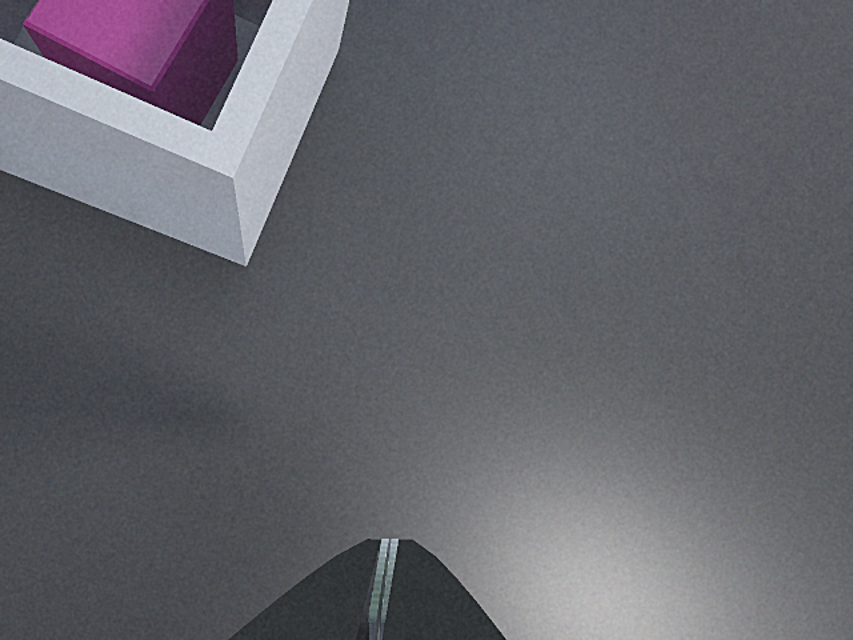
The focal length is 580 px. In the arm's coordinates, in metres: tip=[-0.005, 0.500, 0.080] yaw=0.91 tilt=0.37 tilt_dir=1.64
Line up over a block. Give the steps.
Block: at (143, 47)
Where the gripper would land: (355, 504)
Error right in the image: about -0.067 m
Error up in the image: about 0.128 m
Image right, in the arm's axes = (cos(yaw), sin(yaw)) = (cos(0.91), sin(0.91)) = (0.614, 0.790)
Image up, in the arm's axes = (-sin(yaw), cos(yaw)) = (-0.790, 0.614)
Move = error right * image right + error up * image up = -0.067 * (0.614, 0.790) + 0.128 * (-0.790, 0.614) = (-0.142, 0.026) m
Target = tip + move = (-0.005, 0.500) + (-0.142, 0.026) = (-0.147, 0.526) m
Length of the move = sqrt((-0.142)^2 + 0.026^2) = 0.144 m
Already lined up (within 0.02 m)? 0.144 >= 0.02, so no
